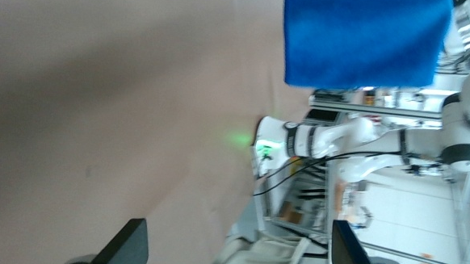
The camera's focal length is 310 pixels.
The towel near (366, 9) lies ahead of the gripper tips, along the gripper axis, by 15.7 cm.
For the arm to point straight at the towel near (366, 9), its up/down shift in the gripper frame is 15.9 cm up.
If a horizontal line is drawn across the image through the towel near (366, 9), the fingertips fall below it.
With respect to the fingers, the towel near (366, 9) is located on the right.
